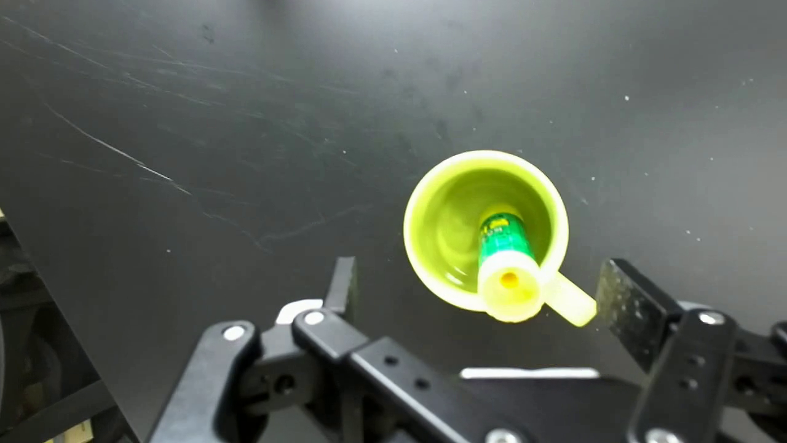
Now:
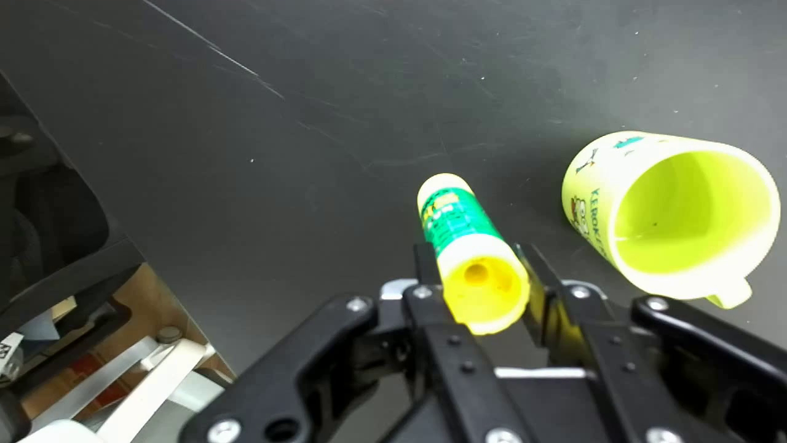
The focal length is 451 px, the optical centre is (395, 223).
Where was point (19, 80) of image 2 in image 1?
[9, 211]
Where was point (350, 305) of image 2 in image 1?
on the gripper
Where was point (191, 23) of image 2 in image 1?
[124, 148]
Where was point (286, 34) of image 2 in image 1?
[191, 144]
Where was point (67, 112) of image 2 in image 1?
[38, 231]
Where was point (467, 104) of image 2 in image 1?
[335, 176]
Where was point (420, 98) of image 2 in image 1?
[296, 176]
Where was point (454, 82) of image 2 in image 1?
[321, 159]
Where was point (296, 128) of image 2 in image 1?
[202, 218]
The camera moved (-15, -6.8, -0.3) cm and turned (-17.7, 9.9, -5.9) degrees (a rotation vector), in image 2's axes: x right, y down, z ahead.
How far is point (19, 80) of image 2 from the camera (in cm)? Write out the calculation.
In image 1: (9, 211)
Lens distortion: small
Corrected for the turn = (9, 211) rotated by (17.7, -9.9, 5.9) degrees = (-182, -10)
Parallax in x = -182 - 19 = -201 px
Pixels from centre = -182 - 395 = -577 px
Depth = (focal length * move right - pixels from centre * move ahead) / parallax = (451 * (-15) - (-577) * (-0.3)) / (-201) = (-6765 - 173.1) / (-201) = -6938.1 / (-201) = 34.5 cm
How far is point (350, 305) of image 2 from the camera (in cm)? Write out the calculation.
In image 1: it moves with the camera, so can't triangulate
Estimated depth: about 11.9 cm
